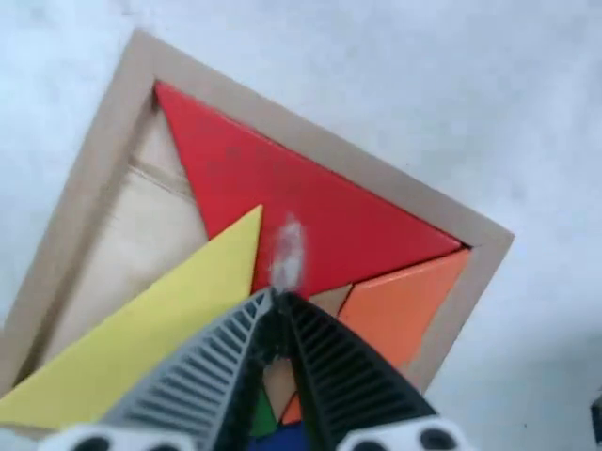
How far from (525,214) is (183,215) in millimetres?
95

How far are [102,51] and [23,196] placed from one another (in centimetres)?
4.6

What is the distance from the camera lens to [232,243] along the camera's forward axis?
0.381ft

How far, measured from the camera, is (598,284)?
12.4 centimetres

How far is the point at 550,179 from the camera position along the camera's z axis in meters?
0.119

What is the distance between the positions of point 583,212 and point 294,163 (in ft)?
0.271

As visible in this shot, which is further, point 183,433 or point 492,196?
point 492,196

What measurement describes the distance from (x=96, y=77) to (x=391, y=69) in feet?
0.253

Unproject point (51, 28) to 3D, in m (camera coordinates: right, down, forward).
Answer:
(-0.062, -0.050, 0.111)

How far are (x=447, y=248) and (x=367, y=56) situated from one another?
0.181ft

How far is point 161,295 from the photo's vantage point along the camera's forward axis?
11.6cm

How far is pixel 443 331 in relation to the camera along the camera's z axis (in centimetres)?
12.3

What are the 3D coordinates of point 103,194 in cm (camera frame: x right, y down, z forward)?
(-5.1, -0.7, 11.7)

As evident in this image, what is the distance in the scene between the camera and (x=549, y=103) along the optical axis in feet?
0.375

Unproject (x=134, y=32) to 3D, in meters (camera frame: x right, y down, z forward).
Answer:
(-0.040, -0.048, 0.109)

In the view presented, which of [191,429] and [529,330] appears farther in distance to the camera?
[529,330]

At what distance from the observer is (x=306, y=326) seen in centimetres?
11.2

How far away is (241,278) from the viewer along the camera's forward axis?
11.8 cm

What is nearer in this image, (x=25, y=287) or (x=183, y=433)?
(x=183, y=433)

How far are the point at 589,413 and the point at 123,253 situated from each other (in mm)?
149

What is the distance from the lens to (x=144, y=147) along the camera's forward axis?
0.381 feet
